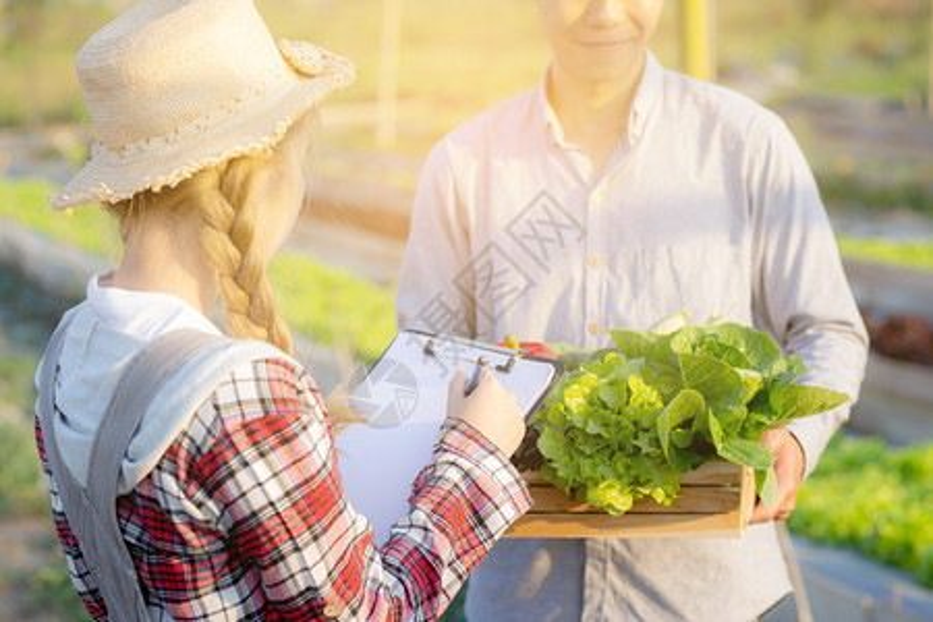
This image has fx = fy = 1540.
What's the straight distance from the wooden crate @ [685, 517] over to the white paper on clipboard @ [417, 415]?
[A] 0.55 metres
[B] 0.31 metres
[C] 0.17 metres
[B] 0.31 metres
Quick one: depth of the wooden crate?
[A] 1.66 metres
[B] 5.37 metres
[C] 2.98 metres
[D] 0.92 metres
[A] 1.66 metres
